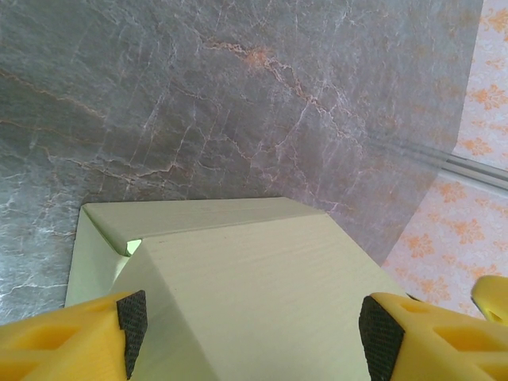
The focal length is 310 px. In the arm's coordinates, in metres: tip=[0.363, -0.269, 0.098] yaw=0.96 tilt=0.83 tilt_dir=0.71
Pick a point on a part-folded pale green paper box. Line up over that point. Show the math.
Part-folded pale green paper box: at (256, 285)
Going straight down, the gripper lands at: (185, 249)
Offset right in the picture: about 0.015 m
Offset up in the picture: about -0.015 m
Picture right, in the arm's axes = (cos(yaw), sin(yaw)) = (cos(0.96), sin(0.96)) = (0.574, 0.819)
Picture up, in the arm's axes = (-sin(yaw), cos(yaw)) = (-0.819, 0.574)
Move = offset right * picture right + offset up * picture up = 0.015 * (0.574, 0.819) + (-0.015) * (-0.819, 0.574) = (0.021, 0.004) m
Target = tip + move = (0.363, -0.269) + (0.021, 0.004) = (0.384, -0.265) m
Distance to move = sqrt(0.021^2 + 0.004^2) = 0.021 m
Lined up before moving (within 0.02 m)? 0.021 >= 0.02, so no
